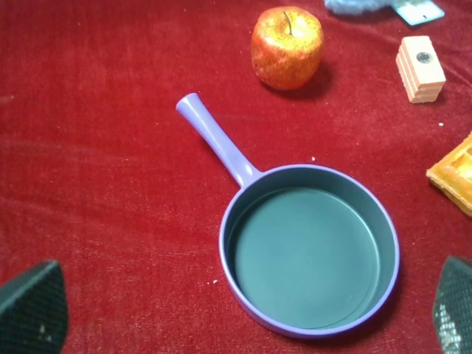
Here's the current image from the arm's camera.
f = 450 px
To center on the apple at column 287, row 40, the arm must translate right.
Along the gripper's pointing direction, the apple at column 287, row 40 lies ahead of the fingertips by 13.6 inches.
